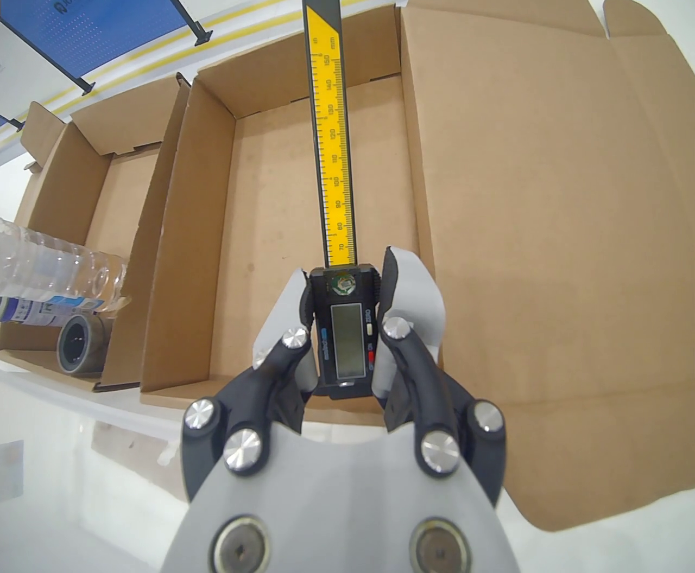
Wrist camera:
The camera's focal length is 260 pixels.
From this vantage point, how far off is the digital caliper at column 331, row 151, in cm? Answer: 11.0 centimeters
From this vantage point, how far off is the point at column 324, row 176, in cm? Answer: 11.2 centimeters
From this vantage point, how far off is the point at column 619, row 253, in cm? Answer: 15.4 centimeters
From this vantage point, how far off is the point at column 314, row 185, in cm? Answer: 26.2 centimeters
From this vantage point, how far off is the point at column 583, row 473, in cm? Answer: 11.2 centimeters
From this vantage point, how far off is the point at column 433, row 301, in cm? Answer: 9.4 centimeters
